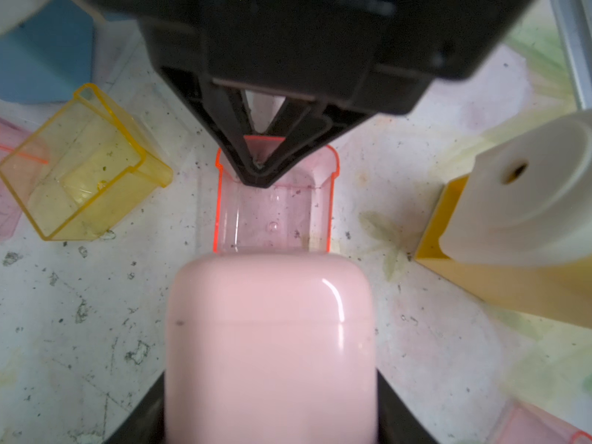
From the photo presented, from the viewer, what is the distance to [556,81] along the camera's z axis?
0.17 m

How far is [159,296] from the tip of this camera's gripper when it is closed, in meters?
0.07

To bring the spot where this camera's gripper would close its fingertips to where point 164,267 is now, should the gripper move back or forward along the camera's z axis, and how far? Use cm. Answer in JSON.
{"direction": "forward", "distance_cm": 3.7}

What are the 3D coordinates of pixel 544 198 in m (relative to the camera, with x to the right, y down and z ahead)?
(0.067, -0.006, 0.075)

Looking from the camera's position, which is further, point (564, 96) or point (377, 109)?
point (564, 96)

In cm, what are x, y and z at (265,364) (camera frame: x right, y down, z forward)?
(-0.7, 2.9, 5.5)

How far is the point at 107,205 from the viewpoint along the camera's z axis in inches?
4.45

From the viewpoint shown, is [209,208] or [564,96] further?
[564,96]

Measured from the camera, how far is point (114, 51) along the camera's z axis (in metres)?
0.14

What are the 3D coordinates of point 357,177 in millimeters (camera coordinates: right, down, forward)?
(35, -24, 149)

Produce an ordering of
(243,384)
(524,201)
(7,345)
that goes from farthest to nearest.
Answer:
(7,345) → (524,201) → (243,384)

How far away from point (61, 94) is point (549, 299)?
24.4 cm

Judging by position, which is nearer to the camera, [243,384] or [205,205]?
[243,384]

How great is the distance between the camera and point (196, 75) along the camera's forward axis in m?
0.07

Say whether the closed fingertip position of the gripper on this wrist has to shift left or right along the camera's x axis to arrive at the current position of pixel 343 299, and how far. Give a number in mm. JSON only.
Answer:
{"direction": "right", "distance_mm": 21}

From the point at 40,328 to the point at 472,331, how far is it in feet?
0.77

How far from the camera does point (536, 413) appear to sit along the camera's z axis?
0.474ft

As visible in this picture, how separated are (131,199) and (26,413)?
0.388ft

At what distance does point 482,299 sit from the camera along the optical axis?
149mm

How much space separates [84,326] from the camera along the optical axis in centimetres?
12.6

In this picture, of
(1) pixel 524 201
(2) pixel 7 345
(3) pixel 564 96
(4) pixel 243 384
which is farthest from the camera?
(3) pixel 564 96

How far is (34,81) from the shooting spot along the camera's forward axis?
0.375ft

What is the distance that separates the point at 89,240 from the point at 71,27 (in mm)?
109

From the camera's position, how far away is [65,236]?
10.7 cm

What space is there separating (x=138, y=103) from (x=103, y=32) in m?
0.05

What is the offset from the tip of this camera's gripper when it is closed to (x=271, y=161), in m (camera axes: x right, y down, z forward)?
(-0.002, -0.074, 0.016)

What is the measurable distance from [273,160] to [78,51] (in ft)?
0.42
